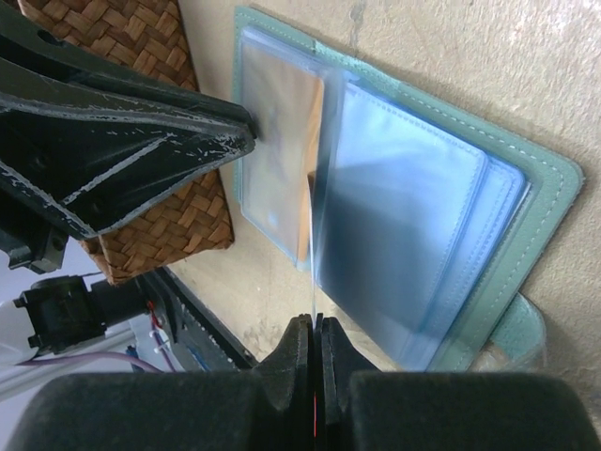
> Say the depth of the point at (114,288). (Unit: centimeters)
54.5 centimeters from the camera.
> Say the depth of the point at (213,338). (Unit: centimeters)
39.6 centimeters from the camera.
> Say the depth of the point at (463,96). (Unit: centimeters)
11.3 centimeters from the camera.
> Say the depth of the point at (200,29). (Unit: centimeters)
22.8 centimeters from the camera.
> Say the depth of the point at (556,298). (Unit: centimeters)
10.7 centimeters from the camera.
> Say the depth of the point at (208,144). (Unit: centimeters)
17.4 centimeters from the camera.
